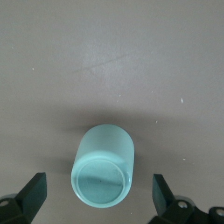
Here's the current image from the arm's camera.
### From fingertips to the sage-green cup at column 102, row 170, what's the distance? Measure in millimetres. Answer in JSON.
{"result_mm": 9}

